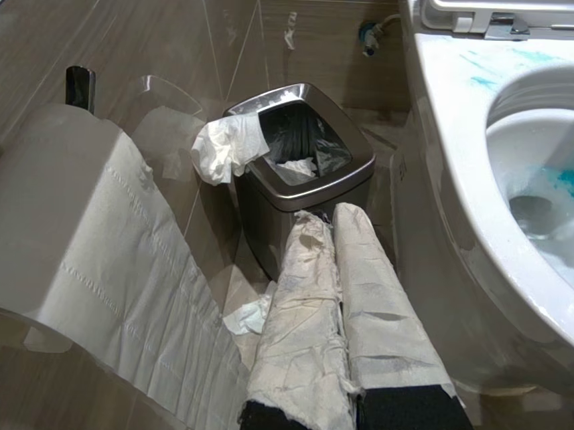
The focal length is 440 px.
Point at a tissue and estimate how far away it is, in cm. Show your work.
Pixel: (230, 144)
Opposite edges: (193, 161), (263, 137)
Span in the image = √((263 − 193)² + (161 − 137)²) = 74 px
Real span ≈ 10.2 cm
Depth = focal length × real span ÷ span in the image = 440 × 10.2 ÷ 74 = 60.6 cm
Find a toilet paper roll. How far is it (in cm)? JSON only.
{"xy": [63, 255], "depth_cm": 17.6}
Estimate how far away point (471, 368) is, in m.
0.719
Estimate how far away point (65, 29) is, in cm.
30.6
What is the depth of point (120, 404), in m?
0.430
